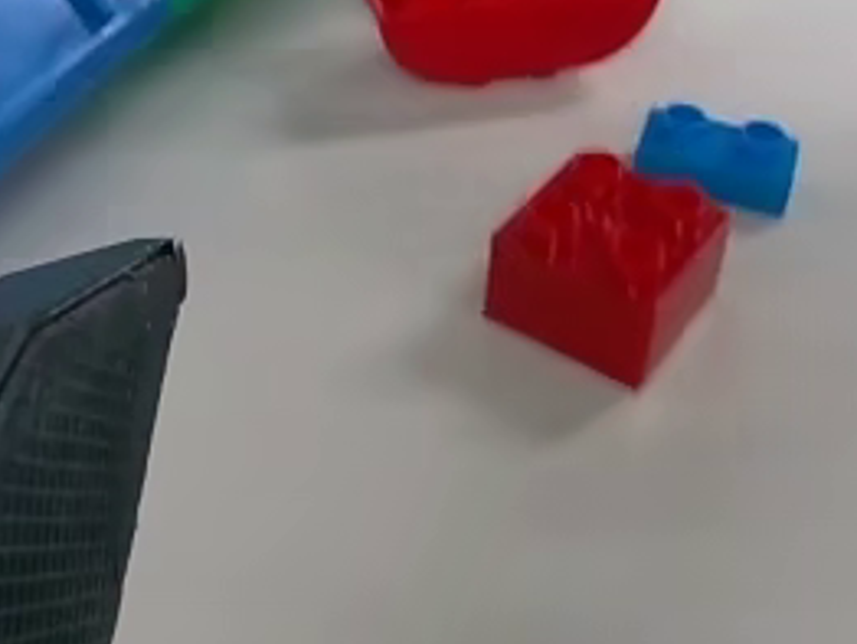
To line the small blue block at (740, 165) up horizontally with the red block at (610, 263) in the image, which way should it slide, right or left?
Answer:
left
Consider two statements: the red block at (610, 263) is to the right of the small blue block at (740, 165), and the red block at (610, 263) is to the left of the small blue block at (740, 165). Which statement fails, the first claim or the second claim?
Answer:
the first claim
